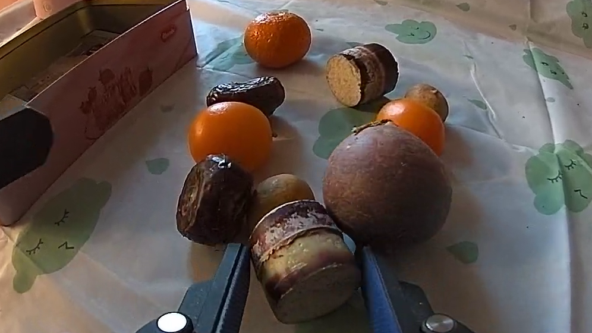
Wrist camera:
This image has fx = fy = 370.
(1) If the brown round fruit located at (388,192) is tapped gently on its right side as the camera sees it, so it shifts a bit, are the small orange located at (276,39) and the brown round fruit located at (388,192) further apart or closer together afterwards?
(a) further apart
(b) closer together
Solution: (b) closer together
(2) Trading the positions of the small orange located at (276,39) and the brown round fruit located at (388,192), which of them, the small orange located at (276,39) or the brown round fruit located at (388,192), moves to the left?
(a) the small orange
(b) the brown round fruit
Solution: (b) the brown round fruit
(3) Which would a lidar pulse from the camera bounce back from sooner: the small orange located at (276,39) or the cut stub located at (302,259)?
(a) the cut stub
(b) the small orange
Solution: (a) the cut stub
